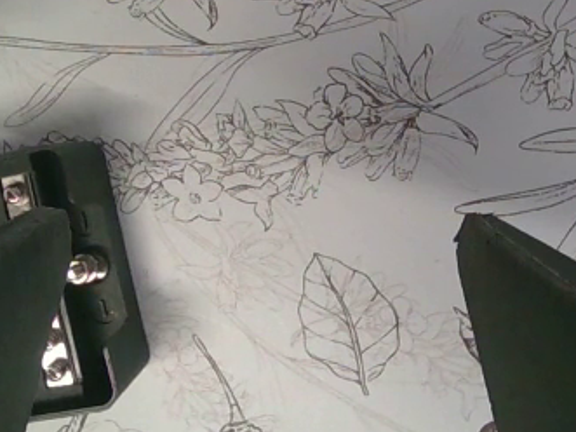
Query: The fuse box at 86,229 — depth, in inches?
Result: 9.1
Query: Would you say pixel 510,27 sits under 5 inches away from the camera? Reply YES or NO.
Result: NO.
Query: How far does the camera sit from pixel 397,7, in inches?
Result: 8.7
